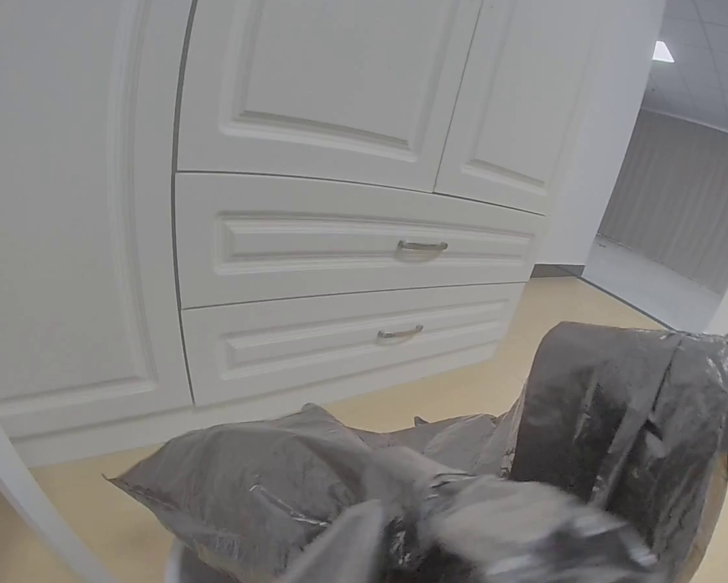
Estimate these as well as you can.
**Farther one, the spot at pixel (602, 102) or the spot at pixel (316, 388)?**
The spot at pixel (602, 102).

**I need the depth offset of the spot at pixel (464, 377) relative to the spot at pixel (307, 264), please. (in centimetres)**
32.9 centimetres.

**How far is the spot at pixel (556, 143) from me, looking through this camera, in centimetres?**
66.9 centimetres.

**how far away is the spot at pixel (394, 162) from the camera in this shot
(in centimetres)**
51.6 centimetres.

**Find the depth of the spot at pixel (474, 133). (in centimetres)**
56.1 centimetres.

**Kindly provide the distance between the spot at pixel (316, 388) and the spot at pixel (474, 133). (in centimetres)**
56.0 centimetres.

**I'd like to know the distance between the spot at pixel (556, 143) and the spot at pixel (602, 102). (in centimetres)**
136.1 centimetres.

